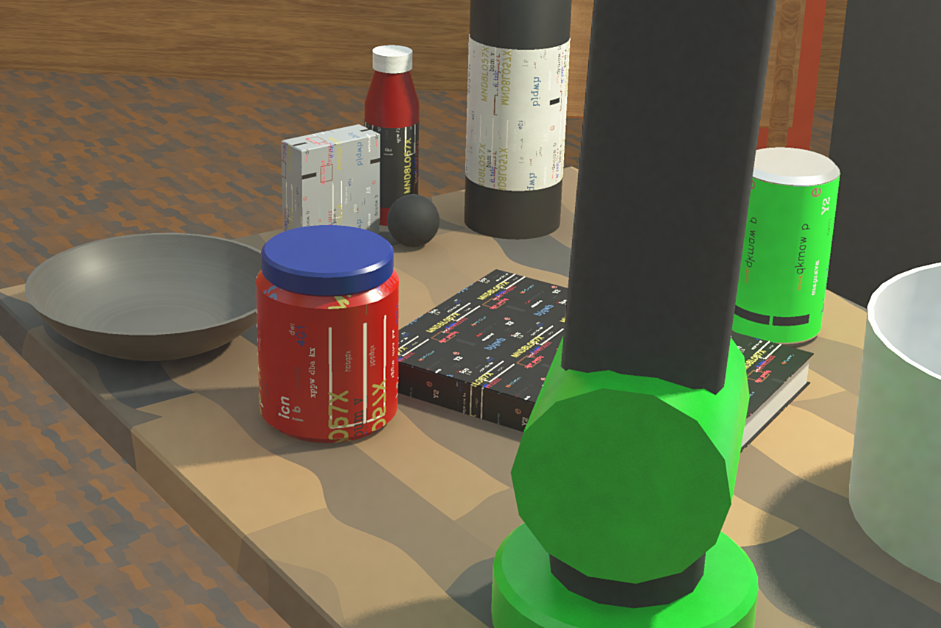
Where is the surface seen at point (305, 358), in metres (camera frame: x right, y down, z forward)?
(-0.096, 0.026, 1.013)

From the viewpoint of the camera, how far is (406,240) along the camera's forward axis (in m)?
1.31

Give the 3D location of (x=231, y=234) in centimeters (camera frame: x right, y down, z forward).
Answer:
(-49.8, -16.7, 364.7)

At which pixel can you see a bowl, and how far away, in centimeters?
(149,294), 121.2 centimeters

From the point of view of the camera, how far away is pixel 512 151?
1313mm

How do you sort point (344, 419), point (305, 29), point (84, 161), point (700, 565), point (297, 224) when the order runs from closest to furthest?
1. point (700, 565)
2. point (344, 419)
3. point (297, 224)
4. point (84, 161)
5. point (305, 29)

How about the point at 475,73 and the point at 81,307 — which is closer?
the point at 81,307

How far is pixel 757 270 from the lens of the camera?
1160 mm

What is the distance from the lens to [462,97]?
14.921 ft

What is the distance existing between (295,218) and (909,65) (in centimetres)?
62.6

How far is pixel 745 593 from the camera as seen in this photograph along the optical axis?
0.84 m

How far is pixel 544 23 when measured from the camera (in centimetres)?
127.6

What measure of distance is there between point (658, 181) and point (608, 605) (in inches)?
8.49

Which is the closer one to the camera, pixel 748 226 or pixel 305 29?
pixel 748 226

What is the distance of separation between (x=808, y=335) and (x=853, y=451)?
0.20 metres

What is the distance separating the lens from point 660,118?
2.394 feet

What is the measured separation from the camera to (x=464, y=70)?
456.5 centimetres

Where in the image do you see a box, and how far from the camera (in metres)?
(331,179), 1.292 metres

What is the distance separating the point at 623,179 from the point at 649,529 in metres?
0.16
